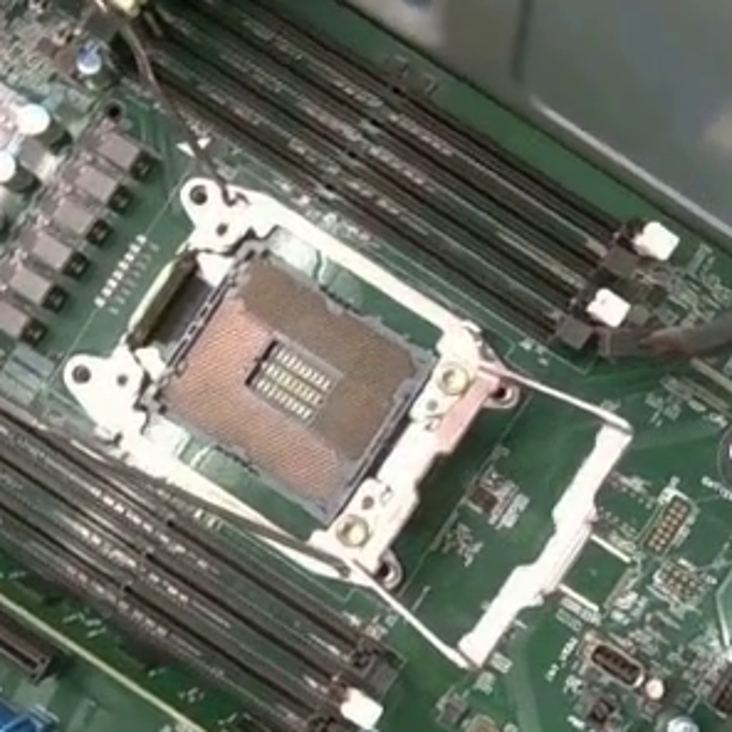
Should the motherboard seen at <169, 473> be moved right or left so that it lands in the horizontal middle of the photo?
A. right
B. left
A
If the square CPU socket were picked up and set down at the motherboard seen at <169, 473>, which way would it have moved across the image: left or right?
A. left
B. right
A
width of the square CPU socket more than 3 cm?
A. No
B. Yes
B
